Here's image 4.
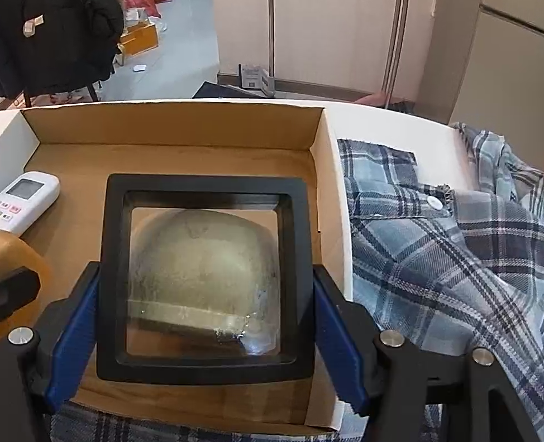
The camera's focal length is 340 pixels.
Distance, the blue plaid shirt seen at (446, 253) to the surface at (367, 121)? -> 0.148 m
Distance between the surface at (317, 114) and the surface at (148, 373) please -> 0.177 m
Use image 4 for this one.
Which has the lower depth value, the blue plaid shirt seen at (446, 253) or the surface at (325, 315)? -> the surface at (325, 315)
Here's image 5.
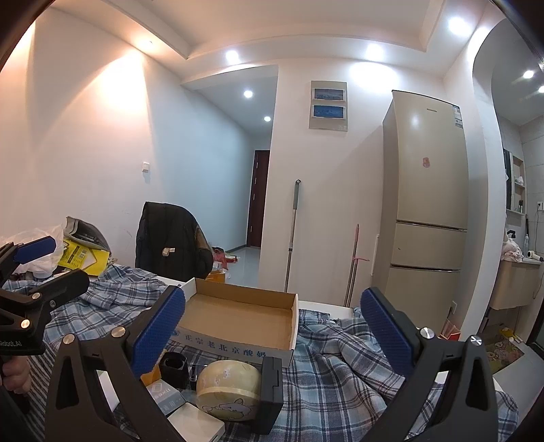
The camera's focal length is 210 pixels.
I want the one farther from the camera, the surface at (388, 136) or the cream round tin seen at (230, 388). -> the surface at (388, 136)
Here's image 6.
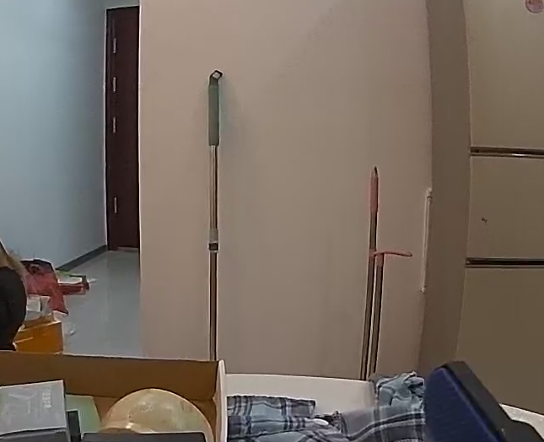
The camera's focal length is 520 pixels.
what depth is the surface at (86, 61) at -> 3.925 m
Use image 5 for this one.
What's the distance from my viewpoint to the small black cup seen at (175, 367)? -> 0.192 m
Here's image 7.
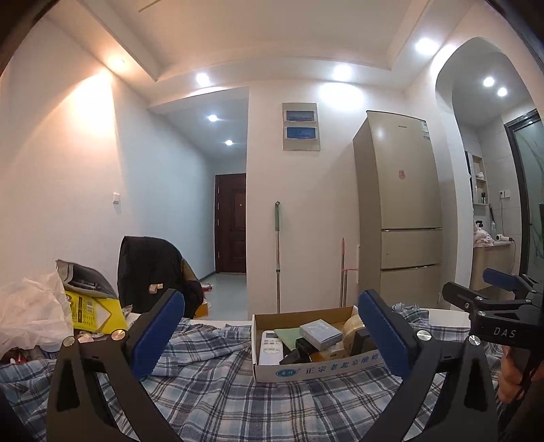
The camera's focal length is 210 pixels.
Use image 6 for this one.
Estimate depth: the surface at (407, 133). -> 1.569 m
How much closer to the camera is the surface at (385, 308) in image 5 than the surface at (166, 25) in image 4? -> 2.016 m
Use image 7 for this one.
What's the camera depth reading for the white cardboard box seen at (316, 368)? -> 0.254 m
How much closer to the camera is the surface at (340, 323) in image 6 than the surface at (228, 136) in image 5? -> 1.683 m
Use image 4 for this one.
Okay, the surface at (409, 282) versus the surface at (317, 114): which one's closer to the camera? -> the surface at (409, 282)
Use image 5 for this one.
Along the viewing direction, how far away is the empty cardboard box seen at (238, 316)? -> 0.385 m
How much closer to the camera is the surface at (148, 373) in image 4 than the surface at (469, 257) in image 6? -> 1.034 m
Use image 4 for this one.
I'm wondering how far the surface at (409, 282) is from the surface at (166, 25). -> 2.528 m
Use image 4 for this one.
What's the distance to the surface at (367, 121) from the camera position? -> 0.286 m
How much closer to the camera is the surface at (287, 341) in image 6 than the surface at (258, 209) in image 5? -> 2.886 m
